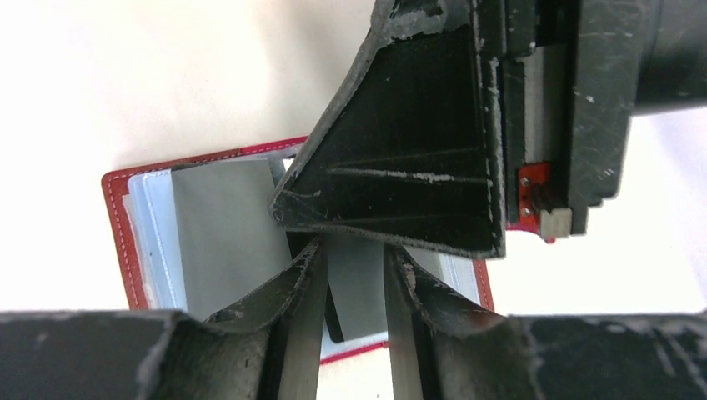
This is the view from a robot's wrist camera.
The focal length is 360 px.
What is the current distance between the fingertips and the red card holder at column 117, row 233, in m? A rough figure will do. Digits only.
0.10
